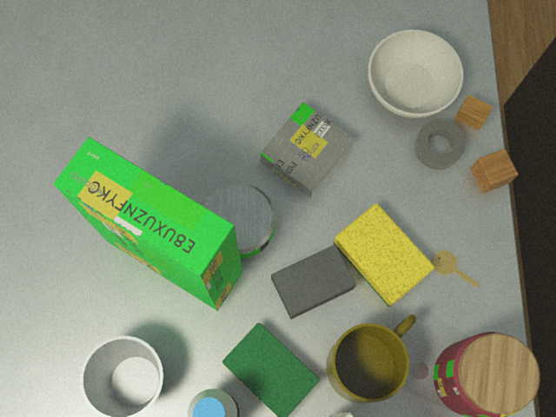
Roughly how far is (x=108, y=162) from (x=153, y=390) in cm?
28.7

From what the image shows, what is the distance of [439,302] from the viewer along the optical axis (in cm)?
81.7

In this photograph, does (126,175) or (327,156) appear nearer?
(126,175)

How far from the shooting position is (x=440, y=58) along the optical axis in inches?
34.87

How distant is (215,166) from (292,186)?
0.318 feet

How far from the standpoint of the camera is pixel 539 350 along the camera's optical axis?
168.2 centimetres

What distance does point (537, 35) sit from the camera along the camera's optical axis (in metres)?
1.97

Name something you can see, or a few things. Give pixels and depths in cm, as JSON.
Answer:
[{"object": "box", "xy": [307, 149], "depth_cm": 83.8}, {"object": "cup", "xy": [121, 377], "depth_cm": 78.5}]

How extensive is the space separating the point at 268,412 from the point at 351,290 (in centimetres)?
16.7

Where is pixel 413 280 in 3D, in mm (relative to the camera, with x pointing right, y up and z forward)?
(153, -81, 793)

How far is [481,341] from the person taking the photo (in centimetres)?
69.2

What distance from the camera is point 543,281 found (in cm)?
164.9

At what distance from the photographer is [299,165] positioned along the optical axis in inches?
32.75

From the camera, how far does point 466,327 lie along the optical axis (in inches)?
31.86

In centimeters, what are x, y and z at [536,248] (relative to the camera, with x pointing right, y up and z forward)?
(62.1, -9.5, 168.9)

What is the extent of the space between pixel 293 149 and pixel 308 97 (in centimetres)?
8.9

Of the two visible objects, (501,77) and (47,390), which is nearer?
(47,390)

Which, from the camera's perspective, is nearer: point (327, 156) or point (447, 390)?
point (447, 390)
